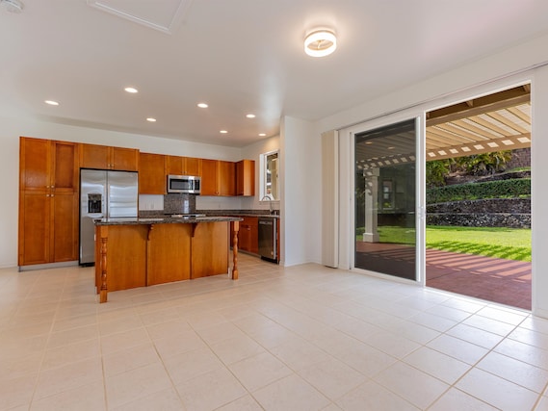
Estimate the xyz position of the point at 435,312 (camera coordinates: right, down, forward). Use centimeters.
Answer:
(163, 108, 266)

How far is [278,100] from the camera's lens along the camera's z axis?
13.5 feet

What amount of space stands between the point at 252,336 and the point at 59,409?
1.21m

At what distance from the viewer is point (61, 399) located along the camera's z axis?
1513 mm

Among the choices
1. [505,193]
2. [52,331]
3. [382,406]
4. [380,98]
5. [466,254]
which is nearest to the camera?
[382,406]

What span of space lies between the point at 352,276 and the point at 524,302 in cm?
199

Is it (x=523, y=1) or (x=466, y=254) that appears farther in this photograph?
(x=466, y=254)

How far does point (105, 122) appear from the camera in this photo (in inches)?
204

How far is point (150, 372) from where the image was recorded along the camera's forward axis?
175cm

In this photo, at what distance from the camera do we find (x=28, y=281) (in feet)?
13.1

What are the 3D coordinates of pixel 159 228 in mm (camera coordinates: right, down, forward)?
(-1524, 309, 3711)

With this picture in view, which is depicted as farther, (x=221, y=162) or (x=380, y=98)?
(x=221, y=162)

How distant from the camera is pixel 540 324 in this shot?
2308 mm

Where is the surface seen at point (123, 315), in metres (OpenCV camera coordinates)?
(-1.46, 1.07, 2.72)

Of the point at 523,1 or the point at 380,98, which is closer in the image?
the point at 523,1

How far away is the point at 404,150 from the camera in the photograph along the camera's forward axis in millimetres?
3697

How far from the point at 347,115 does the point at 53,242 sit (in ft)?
17.9

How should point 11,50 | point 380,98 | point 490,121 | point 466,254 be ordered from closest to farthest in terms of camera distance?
1. point 11,50
2. point 380,98
3. point 490,121
4. point 466,254

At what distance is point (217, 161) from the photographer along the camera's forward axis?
6678 mm

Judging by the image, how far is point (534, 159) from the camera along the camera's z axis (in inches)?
99.1

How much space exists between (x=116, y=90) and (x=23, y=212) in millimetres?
2725

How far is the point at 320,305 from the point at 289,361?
1114mm

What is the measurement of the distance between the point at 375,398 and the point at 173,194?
593 centimetres
